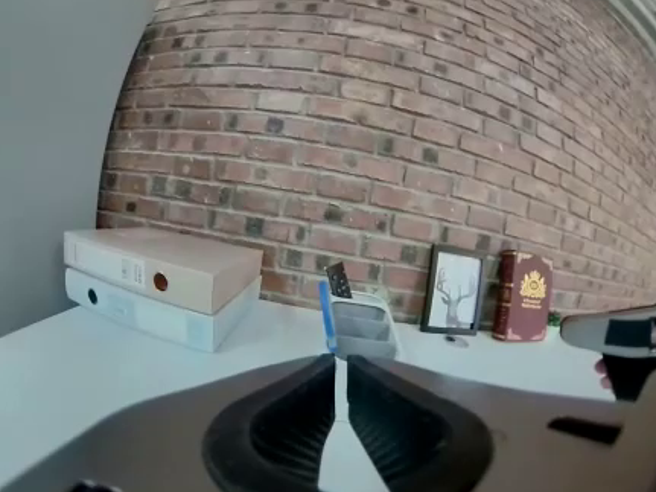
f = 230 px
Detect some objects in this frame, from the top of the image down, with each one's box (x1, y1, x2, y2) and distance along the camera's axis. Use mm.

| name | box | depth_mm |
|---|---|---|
| beige box file | [64, 227, 262, 315] | 268 |
| dark red book | [492, 251, 553, 341] | 482 |
| black remote control | [324, 262, 352, 299] | 357 |
| gray plastic organizer | [330, 299, 399, 359] | 306 |

